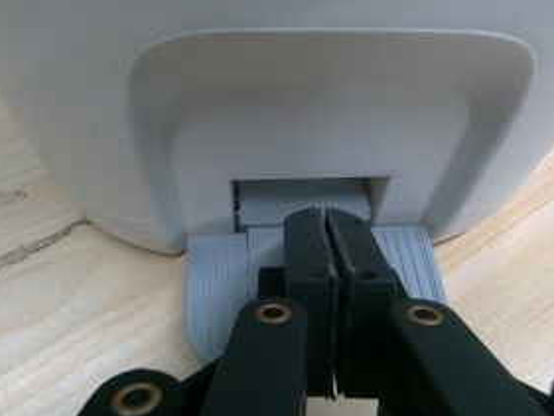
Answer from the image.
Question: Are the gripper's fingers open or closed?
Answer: Closed, or very nearly so

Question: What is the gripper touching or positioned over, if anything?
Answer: The gripper's fingertips are over the grey ribbed piece at the base of the white object.

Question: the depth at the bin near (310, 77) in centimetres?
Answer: About 8 cm from the camera.

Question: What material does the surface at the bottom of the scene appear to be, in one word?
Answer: Wood

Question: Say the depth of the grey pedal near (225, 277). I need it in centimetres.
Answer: It's roughly 10 cm from the lens.

